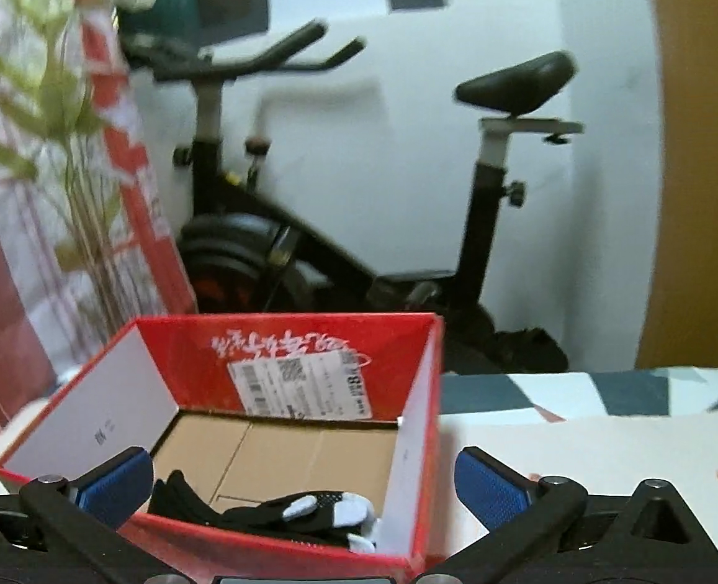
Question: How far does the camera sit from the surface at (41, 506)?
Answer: 6.3 centimeters.

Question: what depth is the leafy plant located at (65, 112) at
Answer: 60.4 centimeters.

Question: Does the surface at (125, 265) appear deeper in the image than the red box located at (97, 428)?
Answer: Yes.

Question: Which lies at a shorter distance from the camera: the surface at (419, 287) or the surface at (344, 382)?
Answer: The surface at (344, 382).

